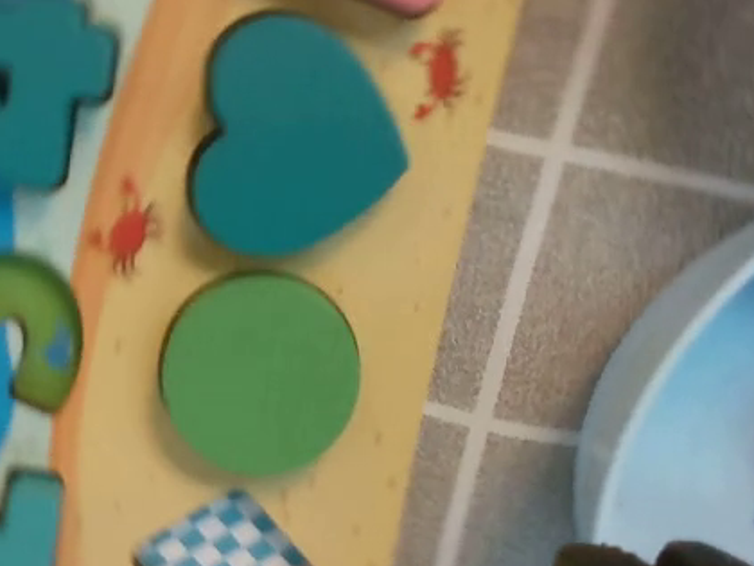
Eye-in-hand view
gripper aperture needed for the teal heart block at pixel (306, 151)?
Roughly 3.2 cm.

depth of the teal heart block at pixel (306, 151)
About 17.0 cm.

